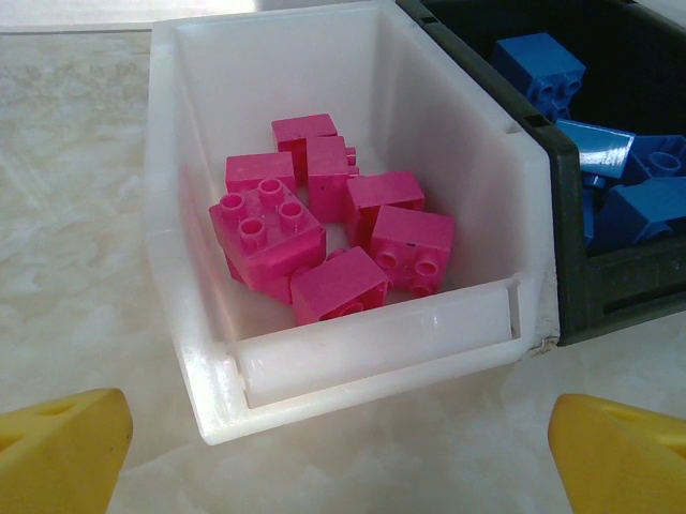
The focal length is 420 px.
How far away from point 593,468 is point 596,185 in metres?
0.135

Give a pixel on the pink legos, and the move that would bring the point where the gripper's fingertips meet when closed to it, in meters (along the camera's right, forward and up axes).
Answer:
(321,236), offset (-0.006, 0.064, 0.043)

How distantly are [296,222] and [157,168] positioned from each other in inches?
1.92

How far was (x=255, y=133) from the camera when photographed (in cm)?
23.0

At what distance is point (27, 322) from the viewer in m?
0.181

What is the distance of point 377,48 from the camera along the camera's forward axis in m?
0.211

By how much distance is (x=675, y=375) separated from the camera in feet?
0.547

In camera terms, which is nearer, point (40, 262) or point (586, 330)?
point (586, 330)

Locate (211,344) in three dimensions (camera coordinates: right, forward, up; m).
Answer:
(-0.035, 0.118, -0.024)

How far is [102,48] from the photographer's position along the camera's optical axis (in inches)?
14.01

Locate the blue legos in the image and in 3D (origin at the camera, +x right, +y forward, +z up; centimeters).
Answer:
[540,69], at (10.5, 21.3, 9.8)

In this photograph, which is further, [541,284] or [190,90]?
[190,90]

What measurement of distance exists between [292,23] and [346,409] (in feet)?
0.574

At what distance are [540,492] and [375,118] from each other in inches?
7.50

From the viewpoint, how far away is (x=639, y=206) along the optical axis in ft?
0.513

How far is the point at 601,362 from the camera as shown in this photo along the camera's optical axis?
0.170 m

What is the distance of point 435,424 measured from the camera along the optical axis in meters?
0.154

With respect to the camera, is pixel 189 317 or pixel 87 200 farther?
pixel 87 200

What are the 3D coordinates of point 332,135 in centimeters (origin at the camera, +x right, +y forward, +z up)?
(-0.2, 21.7, 6.4)
